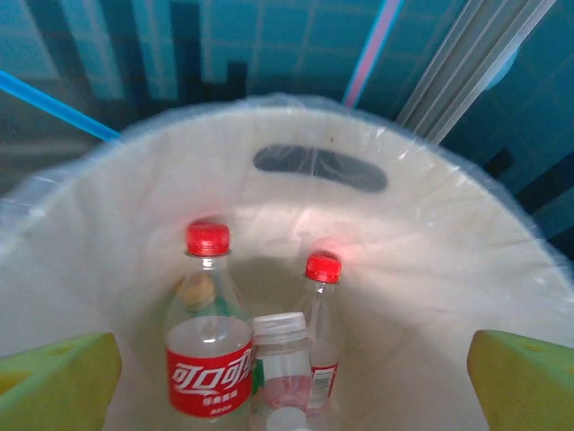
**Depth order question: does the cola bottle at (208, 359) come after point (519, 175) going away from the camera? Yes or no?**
no

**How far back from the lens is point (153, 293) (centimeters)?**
26.8

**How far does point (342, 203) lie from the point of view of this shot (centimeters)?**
25.7

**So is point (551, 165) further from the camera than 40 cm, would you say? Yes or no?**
no

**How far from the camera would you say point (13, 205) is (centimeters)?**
13.4

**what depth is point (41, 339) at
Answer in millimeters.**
139

